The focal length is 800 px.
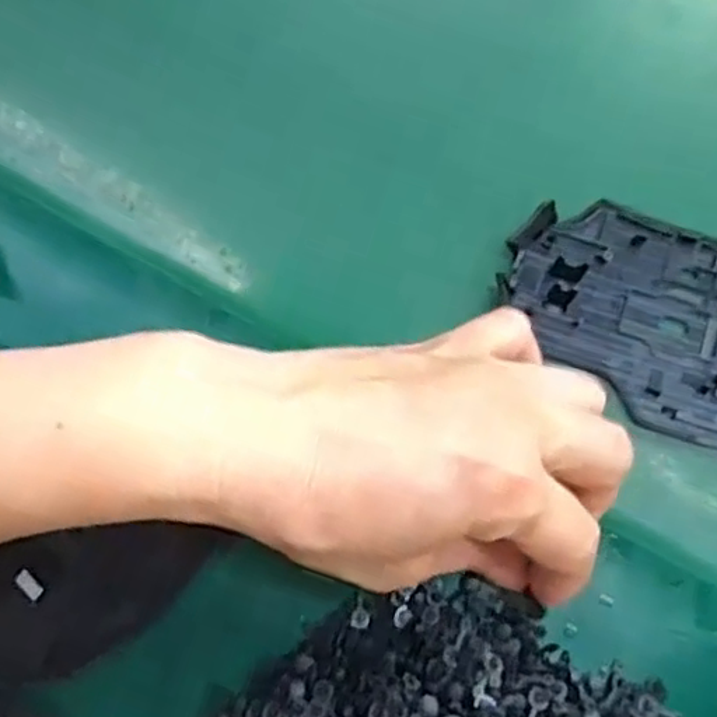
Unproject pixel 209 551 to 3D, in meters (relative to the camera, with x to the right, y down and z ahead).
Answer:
(-0.051, 0.065, 0.282)

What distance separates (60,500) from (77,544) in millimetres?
89

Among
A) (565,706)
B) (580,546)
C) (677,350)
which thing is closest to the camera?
(580,546)

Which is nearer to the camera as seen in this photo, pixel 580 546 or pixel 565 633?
pixel 580 546

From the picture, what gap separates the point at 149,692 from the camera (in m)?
0.275

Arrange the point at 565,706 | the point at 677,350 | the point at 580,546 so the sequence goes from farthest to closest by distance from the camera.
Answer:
the point at 677,350 → the point at 565,706 → the point at 580,546

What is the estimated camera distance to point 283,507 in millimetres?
206

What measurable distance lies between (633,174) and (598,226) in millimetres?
345

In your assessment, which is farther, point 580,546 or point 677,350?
point 677,350

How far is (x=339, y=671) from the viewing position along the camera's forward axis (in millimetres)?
263

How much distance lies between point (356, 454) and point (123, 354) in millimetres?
67

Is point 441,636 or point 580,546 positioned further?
point 441,636

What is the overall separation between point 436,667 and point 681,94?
474 mm

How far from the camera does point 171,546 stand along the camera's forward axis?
0.280m

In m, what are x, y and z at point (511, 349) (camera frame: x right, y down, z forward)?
(0.049, -0.003, 0.262)

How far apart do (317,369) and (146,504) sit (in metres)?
0.057

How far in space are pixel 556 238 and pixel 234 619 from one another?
0.585ft

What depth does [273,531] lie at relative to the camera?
20.9cm

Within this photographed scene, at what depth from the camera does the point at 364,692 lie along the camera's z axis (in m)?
0.258

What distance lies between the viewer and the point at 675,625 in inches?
10.78

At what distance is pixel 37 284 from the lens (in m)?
0.306

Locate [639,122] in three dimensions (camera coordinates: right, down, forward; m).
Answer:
(0.217, -0.183, 0.613)

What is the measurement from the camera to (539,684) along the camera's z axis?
26.3 cm
